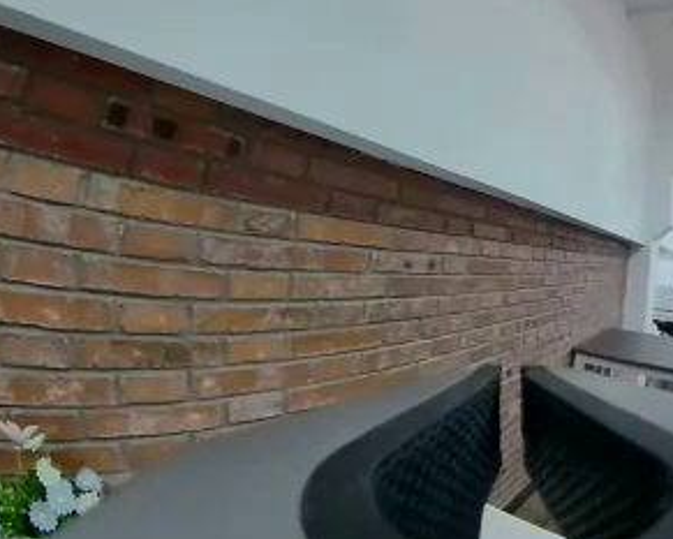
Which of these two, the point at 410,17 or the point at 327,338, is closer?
the point at 410,17

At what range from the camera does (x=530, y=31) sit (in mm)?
820

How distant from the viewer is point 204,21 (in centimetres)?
43.3

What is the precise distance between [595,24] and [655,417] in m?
1.983

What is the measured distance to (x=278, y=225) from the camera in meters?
0.708

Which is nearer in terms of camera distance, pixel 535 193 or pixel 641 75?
pixel 535 193

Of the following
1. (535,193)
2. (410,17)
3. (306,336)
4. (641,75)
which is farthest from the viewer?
(641,75)

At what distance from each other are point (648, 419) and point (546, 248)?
151.5cm

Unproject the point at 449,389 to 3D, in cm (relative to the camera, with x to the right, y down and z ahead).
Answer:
(3.1, 3.6, 9.9)

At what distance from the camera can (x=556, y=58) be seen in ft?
3.055

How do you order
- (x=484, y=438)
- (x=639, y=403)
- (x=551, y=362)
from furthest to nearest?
(x=551, y=362) → (x=484, y=438) → (x=639, y=403)

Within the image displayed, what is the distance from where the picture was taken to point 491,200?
1051 mm

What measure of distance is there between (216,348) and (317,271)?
0.241 m

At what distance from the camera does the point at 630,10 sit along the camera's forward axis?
1379 millimetres

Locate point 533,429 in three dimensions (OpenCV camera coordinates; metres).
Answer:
(0.054, 0.051, 0.092)

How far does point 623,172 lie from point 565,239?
73.6 centimetres

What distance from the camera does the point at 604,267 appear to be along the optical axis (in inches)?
73.25

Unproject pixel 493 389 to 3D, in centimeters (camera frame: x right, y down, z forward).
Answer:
(4.5, 3.9, 10.0)

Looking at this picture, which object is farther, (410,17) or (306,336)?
(306,336)

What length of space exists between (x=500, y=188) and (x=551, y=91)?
49.9cm

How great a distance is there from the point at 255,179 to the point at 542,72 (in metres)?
0.954

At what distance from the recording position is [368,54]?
0.569 m

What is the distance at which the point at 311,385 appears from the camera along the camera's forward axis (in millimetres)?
795
